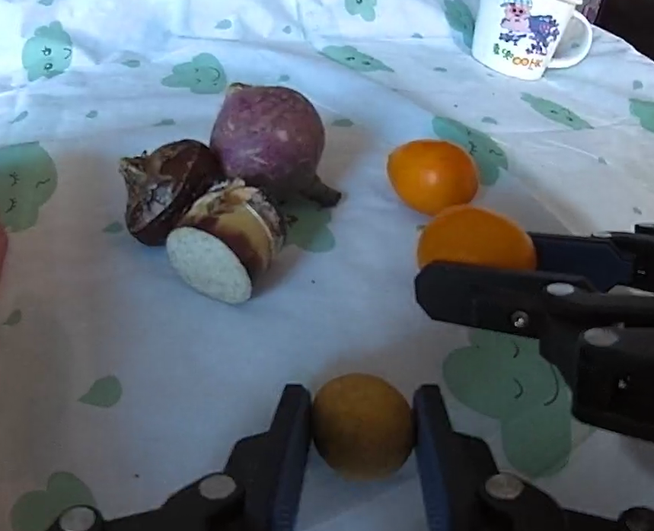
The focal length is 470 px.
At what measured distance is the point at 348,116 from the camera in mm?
267

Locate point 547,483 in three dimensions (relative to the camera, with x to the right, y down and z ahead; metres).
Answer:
(0.065, 0.065, 0.117)

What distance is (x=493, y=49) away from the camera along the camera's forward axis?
15.07 inches

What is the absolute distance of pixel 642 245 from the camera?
0.13 m

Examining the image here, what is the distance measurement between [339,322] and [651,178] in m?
0.28

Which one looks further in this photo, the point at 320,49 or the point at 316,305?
the point at 320,49

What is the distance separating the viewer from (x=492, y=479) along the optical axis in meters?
0.08

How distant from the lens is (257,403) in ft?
0.43

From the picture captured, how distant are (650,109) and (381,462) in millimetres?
412

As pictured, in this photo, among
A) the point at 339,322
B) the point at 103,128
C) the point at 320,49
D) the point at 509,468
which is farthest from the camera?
the point at 320,49

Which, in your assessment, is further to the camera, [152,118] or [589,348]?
[152,118]

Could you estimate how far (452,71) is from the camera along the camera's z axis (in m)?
0.36

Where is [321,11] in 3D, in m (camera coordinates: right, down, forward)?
(-0.008, -0.231, 0.381)

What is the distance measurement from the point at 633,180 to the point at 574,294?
0.787ft

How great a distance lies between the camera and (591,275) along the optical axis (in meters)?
0.14

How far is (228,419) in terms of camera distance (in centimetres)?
12.5

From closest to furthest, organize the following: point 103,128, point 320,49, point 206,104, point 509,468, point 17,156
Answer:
1. point 509,468
2. point 17,156
3. point 103,128
4. point 206,104
5. point 320,49

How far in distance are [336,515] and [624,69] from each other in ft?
1.58

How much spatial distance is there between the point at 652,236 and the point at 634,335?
0.09 m

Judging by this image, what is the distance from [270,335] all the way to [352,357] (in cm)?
2.7

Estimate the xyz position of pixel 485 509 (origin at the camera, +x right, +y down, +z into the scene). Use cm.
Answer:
(2.7, 4.3, 7.1)

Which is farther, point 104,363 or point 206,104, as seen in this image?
point 206,104

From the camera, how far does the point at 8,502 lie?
3.71 inches
